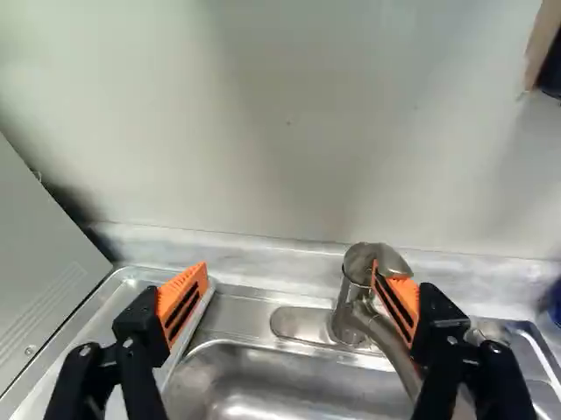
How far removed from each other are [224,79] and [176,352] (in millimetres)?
374

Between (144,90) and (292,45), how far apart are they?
0.608ft

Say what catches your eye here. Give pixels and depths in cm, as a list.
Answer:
- faucet (358, 267): 21.8 cm

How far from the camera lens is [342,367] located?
29.5 cm

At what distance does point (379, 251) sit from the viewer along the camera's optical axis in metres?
0.172

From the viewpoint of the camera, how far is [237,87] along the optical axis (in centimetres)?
22.7

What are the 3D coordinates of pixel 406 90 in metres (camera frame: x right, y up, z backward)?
(0.117, 0.128, -0.202)

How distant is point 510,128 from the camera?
203 millimetres

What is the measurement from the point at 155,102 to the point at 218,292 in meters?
0.314

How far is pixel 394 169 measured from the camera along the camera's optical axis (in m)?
0.255

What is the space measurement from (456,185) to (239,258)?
346 mm

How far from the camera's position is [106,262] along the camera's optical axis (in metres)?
0.394

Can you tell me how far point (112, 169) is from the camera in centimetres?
33.2

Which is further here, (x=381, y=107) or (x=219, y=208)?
(x=219, y=208)

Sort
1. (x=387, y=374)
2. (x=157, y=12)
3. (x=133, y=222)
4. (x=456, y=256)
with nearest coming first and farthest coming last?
(x=157, y=12), (x=387, y=374), (x=456, y=256), (x=133, y=222)

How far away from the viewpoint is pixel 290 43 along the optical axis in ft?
0.639

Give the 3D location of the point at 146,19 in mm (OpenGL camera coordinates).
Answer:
(-143, 201, -199)

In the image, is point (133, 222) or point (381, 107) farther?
point (133, 222)
